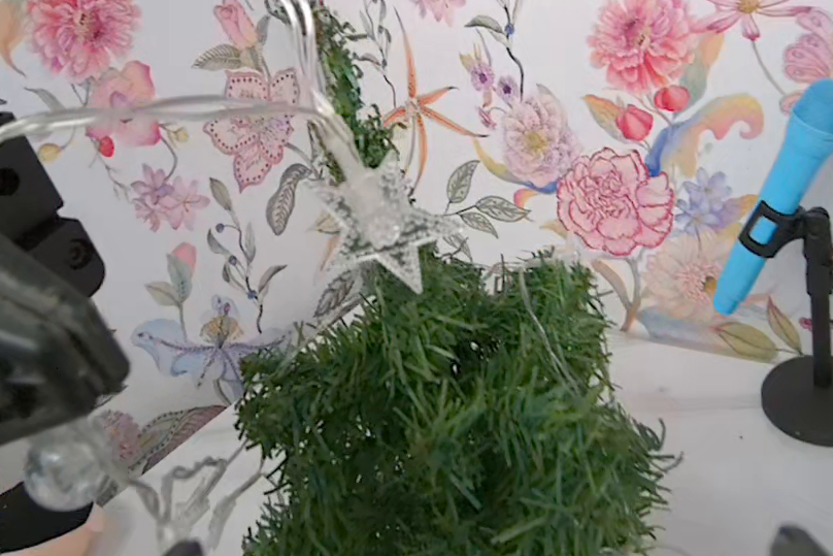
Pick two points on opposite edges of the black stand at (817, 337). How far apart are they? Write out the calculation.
True size ≈ 20.2 cm
Edges: (801, 211), (832, 445)
Size in pixels = sqrt((832 - 801)^2 + (445 - 211)^2) = 236 px
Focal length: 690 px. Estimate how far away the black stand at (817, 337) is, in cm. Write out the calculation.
Distance = focal length * true size / size in pixels = 690 * 20.2 / 236 = 59.1 cm
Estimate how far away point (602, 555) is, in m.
0.27
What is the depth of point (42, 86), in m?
0.77
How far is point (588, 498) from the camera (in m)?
0.26
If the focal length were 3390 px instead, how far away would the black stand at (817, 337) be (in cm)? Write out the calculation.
Distance = focal length * true size / size in pixels = 3390 * 20.2 / 236 = 290.2 cm
